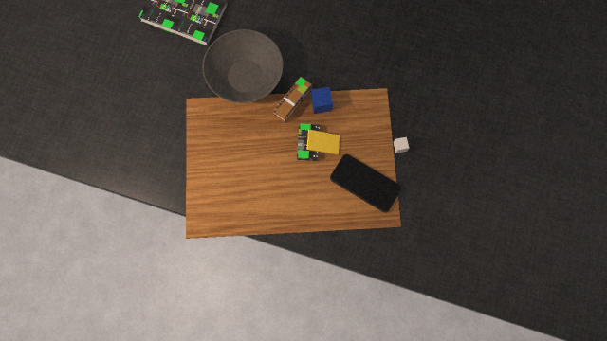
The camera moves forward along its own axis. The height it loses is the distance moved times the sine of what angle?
about 75 deg
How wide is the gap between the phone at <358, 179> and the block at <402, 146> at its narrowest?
about 60 millimetres
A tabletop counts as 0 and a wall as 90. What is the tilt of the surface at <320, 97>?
about 0 deg
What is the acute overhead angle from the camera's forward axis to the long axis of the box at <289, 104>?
about 37 deg
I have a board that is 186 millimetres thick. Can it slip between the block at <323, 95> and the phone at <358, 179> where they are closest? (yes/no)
no
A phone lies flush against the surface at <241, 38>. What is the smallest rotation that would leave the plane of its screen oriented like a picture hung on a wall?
about 37 deg
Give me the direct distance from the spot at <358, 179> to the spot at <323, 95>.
about 198 millimetres
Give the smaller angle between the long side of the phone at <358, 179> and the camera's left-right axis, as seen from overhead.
about 32 deg
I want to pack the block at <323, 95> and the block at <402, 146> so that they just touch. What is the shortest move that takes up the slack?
about 154 millimetres
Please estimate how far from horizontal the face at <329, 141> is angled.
about 21 deg
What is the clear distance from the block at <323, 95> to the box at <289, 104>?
about 8 millimetres
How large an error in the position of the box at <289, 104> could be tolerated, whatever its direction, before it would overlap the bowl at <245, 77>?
about 29 millimetres
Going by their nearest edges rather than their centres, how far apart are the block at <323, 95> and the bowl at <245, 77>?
about 71 millimetres
